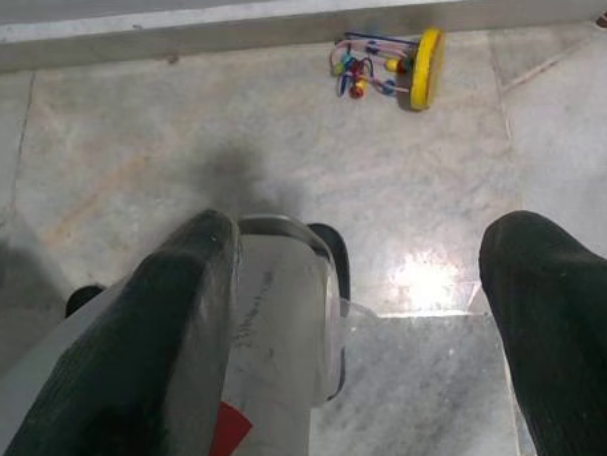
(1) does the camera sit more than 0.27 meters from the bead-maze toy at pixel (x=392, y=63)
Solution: yes
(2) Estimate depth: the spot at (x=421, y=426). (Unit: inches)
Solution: 24.4 inches
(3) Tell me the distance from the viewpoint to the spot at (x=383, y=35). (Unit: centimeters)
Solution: 61.7 centimeters
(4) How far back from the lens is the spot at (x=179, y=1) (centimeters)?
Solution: 54.1 centimeters
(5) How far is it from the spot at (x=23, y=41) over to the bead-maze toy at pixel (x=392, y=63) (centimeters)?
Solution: 41.6 centimeters
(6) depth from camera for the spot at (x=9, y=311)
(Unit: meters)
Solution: 0.675 meters
